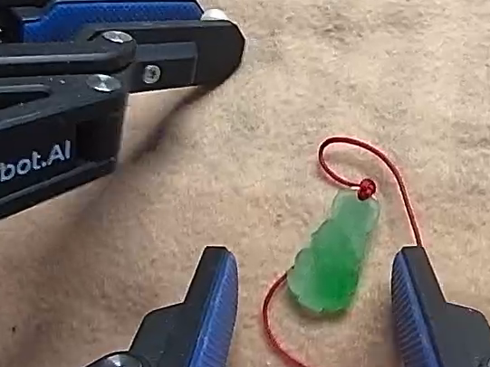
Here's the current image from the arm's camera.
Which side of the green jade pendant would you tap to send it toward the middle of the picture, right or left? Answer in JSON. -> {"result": "right"}
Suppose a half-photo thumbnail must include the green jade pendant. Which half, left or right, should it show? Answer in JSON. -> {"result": "right"}
